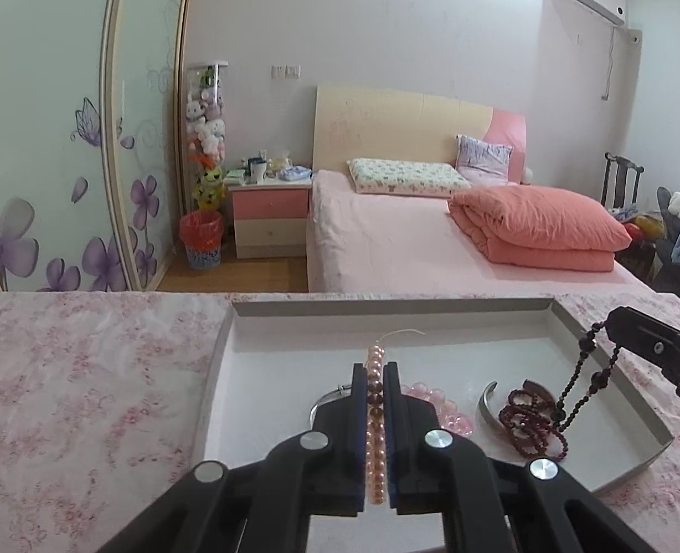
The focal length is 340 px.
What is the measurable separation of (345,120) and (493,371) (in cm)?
199.7

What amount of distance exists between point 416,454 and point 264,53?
226.5 cm

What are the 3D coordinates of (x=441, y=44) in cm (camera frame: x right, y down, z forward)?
(62.6, -155.8, 180.3)

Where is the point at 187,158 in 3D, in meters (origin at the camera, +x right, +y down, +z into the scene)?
(-0.973, -0.743, 1.904)

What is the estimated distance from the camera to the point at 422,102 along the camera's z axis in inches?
76.56

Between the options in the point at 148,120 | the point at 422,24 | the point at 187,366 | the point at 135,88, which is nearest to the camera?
the point at 187,366

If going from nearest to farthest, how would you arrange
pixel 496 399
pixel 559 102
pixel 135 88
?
pixel 496 399, pixel 135 88, pixel 559 102

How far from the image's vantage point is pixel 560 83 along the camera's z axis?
1941mm

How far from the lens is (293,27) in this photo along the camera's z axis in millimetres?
1692

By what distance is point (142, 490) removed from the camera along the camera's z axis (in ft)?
0.510

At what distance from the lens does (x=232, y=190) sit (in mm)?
1819

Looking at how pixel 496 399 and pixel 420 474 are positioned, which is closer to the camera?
pixel 420 474

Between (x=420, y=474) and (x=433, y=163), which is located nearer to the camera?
(x=420, y=474)

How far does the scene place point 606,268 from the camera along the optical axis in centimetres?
112.8

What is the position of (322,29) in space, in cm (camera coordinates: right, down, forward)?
(-15.5, -153.7, 171.6)

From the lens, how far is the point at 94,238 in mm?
1113

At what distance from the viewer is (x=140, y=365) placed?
0.252 metres

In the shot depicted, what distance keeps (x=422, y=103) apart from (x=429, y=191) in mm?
686

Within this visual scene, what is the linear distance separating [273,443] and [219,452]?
0.122ft

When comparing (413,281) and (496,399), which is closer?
(496,399)

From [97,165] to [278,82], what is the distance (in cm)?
123.4

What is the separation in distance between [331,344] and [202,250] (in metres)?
1.747

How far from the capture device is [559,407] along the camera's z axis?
0.664 ft
